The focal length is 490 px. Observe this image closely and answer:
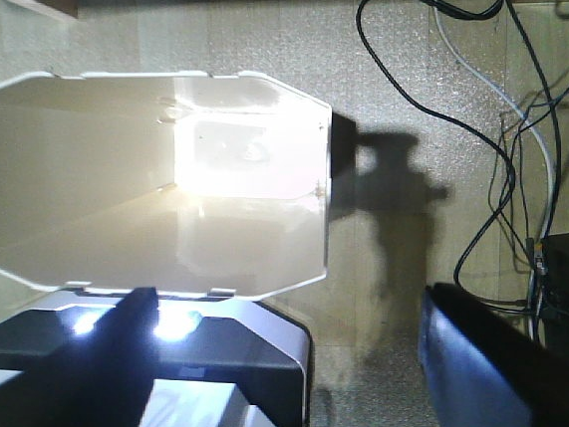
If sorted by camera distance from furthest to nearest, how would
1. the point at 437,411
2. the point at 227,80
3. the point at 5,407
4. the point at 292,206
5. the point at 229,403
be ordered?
the point at 292,206, the point at 229,403, the point at 227,80, the point at 437,411, the point at 5,407

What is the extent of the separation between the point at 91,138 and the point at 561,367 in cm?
55.6

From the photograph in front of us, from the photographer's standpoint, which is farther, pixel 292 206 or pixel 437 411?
pixel 292 206

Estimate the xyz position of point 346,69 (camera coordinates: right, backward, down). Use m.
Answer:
(0.110, -0.871, -0.258)

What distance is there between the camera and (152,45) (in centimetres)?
89.8

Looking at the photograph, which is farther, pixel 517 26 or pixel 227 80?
pixel 517 26

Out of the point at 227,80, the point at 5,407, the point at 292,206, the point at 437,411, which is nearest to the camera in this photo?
the point at 5,407

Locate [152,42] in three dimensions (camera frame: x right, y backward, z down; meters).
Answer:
(-0.238, -0.898, -0.312)

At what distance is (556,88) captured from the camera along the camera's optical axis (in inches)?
32.99

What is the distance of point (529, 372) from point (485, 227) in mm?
859

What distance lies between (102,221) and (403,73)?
22.24 inches

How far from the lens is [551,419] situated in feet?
0.214

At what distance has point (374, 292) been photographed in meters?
0.924

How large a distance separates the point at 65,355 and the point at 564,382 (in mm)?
80

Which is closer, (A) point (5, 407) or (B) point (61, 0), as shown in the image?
(A) point (5, 407)

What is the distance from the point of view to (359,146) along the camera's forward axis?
88.7 centimetres

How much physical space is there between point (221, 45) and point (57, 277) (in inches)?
22.80

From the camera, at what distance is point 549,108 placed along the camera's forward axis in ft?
2.767

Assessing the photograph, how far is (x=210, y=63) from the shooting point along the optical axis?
0.900m

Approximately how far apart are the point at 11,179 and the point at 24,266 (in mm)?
79

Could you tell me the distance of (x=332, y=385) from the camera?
0.960m

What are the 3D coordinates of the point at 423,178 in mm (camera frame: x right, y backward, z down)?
(249, -881, -63)

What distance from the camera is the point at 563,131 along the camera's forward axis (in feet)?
2.774
